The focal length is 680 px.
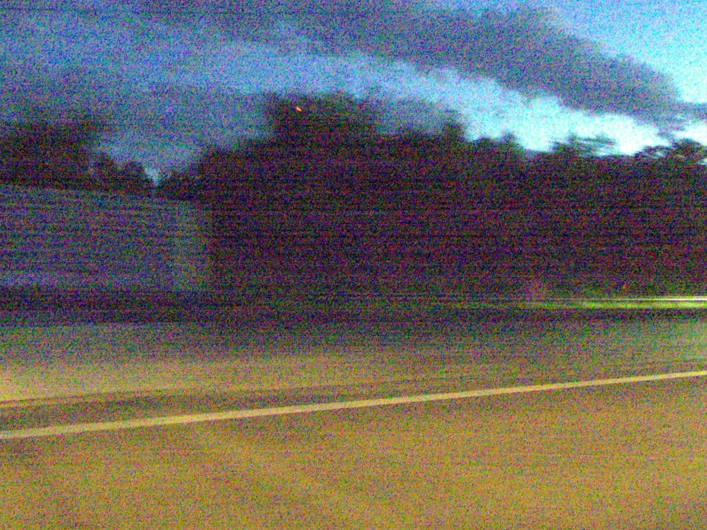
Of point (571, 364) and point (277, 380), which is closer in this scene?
point (277, 380)

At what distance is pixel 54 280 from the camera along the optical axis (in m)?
24.9

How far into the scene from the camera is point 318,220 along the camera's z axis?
3710cm

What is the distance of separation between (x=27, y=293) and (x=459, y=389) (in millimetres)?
19075

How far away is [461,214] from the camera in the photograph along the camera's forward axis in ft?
142

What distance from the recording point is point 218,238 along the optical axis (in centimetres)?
3644

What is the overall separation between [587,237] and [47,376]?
49407mm

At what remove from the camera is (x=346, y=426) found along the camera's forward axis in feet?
22.6

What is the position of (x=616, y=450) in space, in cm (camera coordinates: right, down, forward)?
(237, 164, 649)

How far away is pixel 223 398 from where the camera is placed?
810 cm

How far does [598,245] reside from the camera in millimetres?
54917

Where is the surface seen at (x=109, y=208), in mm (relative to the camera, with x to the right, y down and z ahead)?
(-9890, -2228, 26404)

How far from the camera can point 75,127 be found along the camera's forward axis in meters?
32.8

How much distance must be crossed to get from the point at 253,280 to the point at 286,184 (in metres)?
6.97

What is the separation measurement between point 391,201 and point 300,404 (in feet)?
108

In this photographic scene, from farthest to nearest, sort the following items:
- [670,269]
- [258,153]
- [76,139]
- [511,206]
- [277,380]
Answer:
[670,269] → [511,206] → [258,153] → [76,139] → [277,380]

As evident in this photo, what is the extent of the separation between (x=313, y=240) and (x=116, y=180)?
10890mm

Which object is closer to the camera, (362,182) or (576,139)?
(362,182)

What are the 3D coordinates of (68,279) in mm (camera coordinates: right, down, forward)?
(-11155, 526, 25303)

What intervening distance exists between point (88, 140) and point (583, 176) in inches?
1378

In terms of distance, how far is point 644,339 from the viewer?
562 inches

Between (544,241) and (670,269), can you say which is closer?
(544,241)

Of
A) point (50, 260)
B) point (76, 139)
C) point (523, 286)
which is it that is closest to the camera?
point (50, 260)
